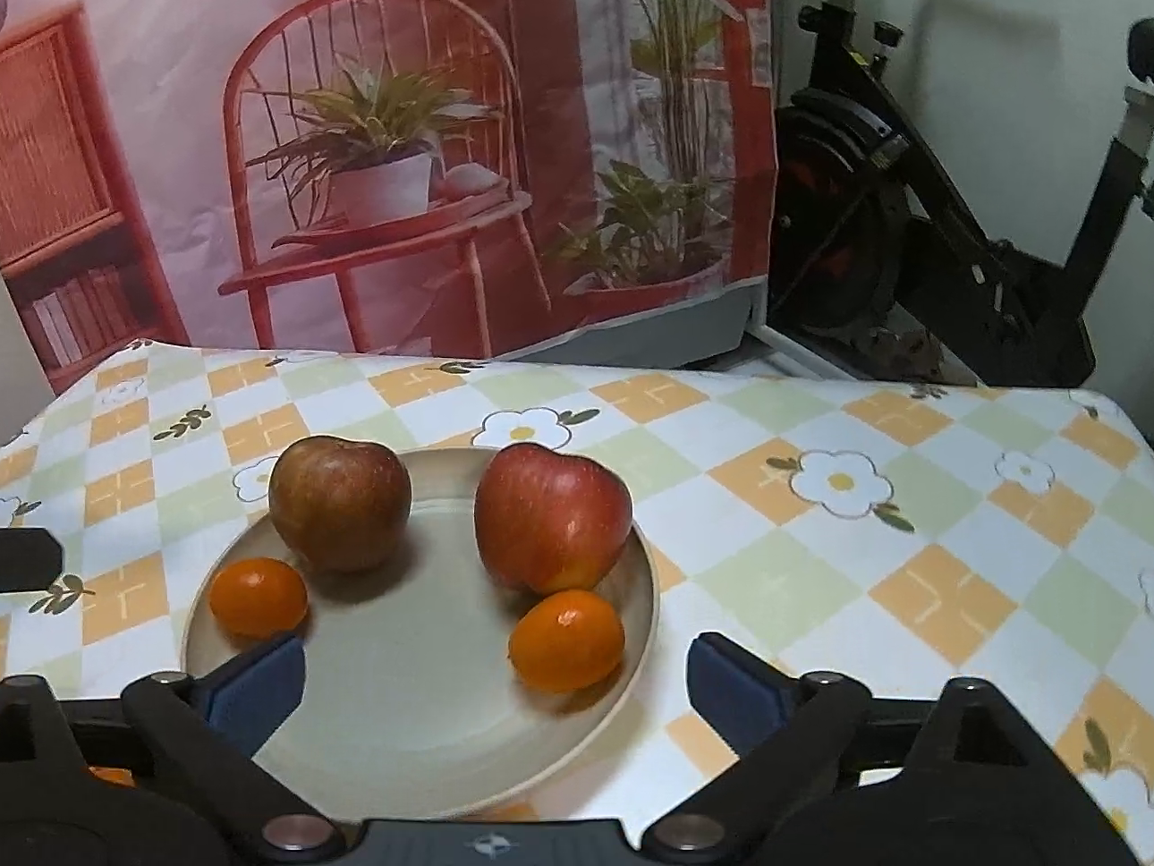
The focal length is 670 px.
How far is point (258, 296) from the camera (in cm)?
84.0
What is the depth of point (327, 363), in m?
0.500
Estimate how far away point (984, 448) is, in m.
0.311
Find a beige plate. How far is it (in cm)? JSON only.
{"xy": [408, 691], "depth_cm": 24.9}
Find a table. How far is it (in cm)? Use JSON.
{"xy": [900, 513], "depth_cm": 28.5}
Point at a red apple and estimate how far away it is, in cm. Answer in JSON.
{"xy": [553, 517], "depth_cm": 24.2}
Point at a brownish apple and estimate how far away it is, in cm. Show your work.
Pixel: (341, 504)
Endpoints: (268, 506), (411, 506)
Size in the image = 411 − 268 = 143 px
True size ≈ 6.3 cm
Depth = focal length × true size ÷ size in the image = 670 × 6.3 ÷ 143 = 29.5 cm
